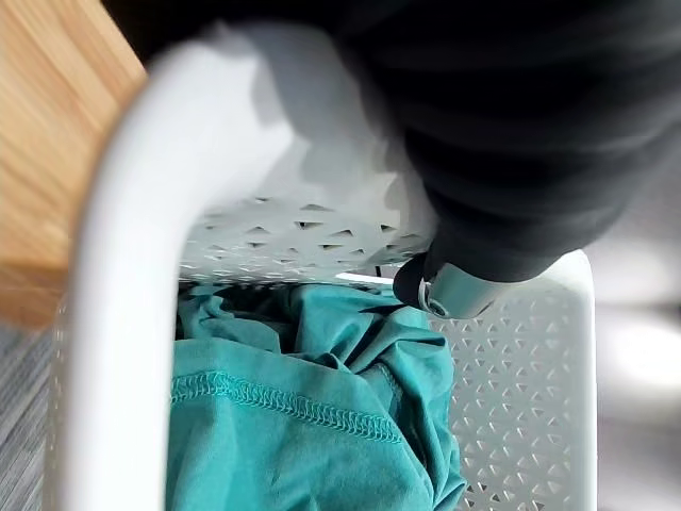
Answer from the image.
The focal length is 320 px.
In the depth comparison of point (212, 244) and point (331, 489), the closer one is point (212, 244).
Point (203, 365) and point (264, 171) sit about 10.1 centimetres from each other.
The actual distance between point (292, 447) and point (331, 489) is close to 2.1 centimetres.
